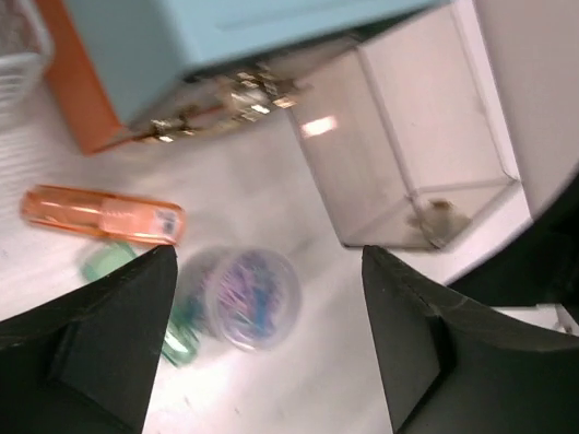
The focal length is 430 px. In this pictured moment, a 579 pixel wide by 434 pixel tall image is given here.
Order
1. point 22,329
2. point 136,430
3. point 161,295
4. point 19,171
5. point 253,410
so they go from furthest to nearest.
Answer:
1. point 253,410
2. point 19,171
3. point 161,295
4. point 136,430
5. point 22,329

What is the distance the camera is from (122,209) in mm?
237

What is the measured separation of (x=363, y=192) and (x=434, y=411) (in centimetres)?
29.4

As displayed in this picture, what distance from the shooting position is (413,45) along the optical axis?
42.5 cm

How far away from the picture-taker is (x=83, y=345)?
8.3 centimetres

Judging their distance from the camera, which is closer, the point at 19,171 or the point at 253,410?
the point at 19,171

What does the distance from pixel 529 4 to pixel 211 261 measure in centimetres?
46.0

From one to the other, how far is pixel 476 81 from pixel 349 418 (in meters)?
0.39

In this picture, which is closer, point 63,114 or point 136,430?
point 136,430

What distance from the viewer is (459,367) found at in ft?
0.23

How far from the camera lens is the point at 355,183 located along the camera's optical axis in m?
0.36

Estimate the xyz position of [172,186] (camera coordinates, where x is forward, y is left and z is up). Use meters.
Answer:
(0.268, 0.074, 0.019)

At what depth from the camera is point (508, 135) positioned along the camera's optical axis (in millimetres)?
522

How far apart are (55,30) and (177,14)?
94 mm

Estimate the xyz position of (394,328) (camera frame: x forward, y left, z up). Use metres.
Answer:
(0.108, -0.026, -0.028)

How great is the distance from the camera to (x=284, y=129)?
0.32 metres

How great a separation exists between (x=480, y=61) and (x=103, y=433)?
536 millimetres

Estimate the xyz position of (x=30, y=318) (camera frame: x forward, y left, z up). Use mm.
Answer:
(84, 52, -20)

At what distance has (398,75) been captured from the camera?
1.337 ft

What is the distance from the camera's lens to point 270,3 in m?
0.14

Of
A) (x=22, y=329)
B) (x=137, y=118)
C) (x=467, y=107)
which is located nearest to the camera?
(x=22, y=329)

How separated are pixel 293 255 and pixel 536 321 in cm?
38.0

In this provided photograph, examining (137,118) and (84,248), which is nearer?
(137,118)
